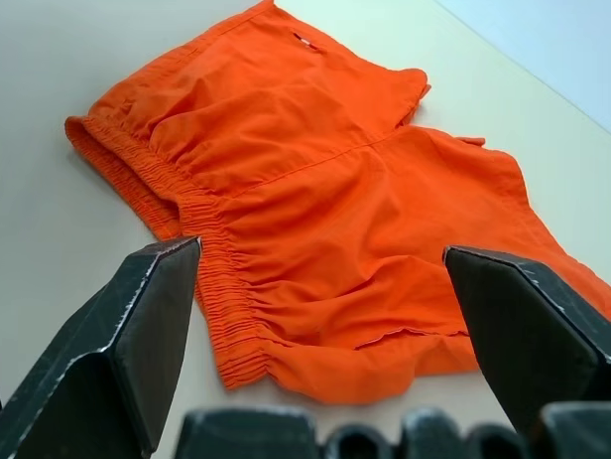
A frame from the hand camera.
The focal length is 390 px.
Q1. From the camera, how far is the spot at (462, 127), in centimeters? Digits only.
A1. 45.9

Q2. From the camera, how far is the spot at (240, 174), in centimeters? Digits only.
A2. 28.0

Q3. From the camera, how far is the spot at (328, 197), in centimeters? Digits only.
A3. 29.2

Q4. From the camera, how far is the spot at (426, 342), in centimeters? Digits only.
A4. 24.4

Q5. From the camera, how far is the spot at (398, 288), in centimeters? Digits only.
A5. 26.7

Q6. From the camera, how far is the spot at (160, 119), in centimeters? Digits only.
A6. 28.9

